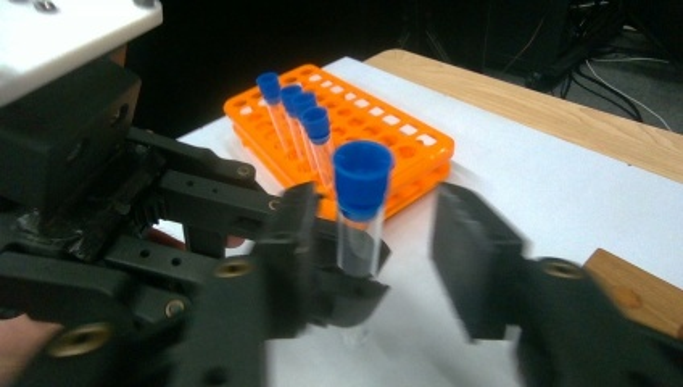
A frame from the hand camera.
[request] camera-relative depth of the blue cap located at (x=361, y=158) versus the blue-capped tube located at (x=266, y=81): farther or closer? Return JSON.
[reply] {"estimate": "closer"}
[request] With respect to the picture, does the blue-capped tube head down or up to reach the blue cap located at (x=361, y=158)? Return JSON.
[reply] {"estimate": "down"}
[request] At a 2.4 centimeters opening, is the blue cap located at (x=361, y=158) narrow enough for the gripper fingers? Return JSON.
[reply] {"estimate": true}
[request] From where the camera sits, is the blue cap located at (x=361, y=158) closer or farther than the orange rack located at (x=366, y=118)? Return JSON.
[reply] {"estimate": "closer"}
